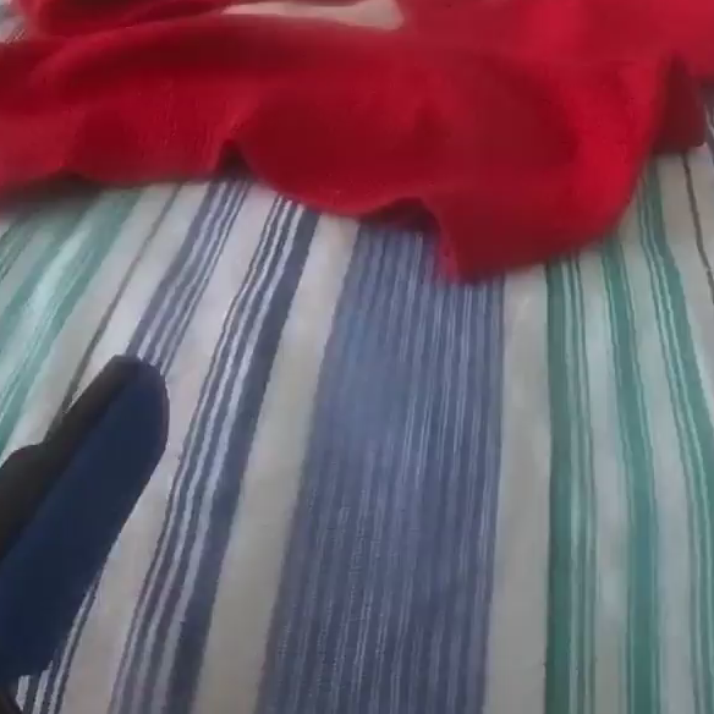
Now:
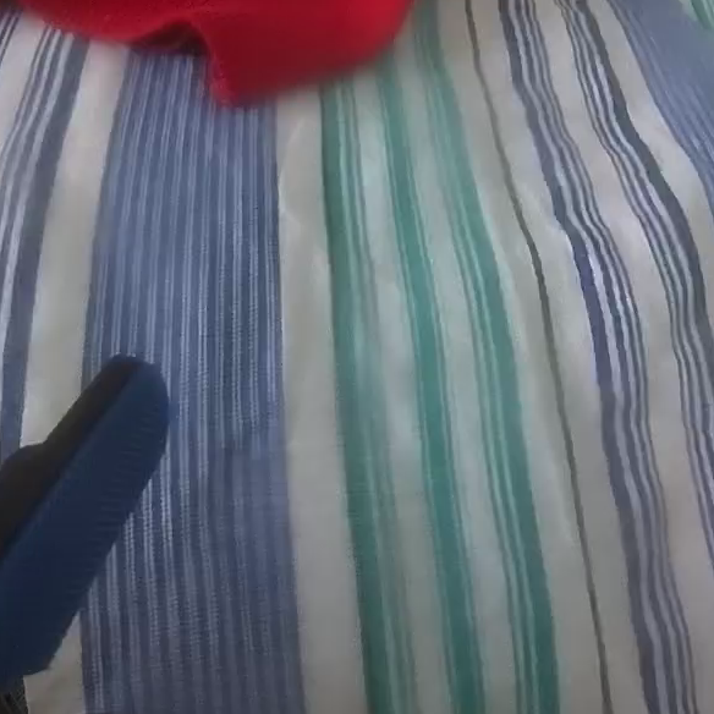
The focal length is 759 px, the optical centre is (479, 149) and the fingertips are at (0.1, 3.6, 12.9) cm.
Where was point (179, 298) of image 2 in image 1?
[397, 456]
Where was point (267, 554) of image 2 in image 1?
[456, 703]
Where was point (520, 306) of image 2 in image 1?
out of view
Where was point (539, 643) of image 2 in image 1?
out of view
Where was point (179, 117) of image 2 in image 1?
[407, 290]
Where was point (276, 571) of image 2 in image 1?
out of view
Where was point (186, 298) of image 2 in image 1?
[405, 456]
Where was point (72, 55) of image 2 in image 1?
[303, 224]
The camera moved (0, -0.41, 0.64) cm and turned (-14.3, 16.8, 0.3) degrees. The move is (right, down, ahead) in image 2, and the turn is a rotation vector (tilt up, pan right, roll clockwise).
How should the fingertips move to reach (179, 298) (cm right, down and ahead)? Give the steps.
In image 1: (397, 456)
Lens distortion: too large to triangulate
Depth ≈ 18.8 cm
Right of the camera ≈ -8.0 cm
Down from the camera ≈ 4.0 cm
From the fingertips = (right, down, depth) − fingertips = (-8.0, 4.0, 18.8) − (0.1, 3.6, 12.9) = (-8.1, 0.4, 5.9) cm
Between the fingers? no
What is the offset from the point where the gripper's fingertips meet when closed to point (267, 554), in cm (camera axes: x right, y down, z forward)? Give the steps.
In image 1: (456, 703)
Lens distortion: too large to triangulate
Depth ≈ 15.6 cm
Right of the camera ≈ -5.0 cm
Down from the camera ≈ 9.6 cm
From the fingertips = (right, down, depth) − fingertips = (-5.0, 9.6, 15.6) − (0.1, 3.6, 12.9) = (-5.1, 6.0, 2.7) cm
Between the fingers? no
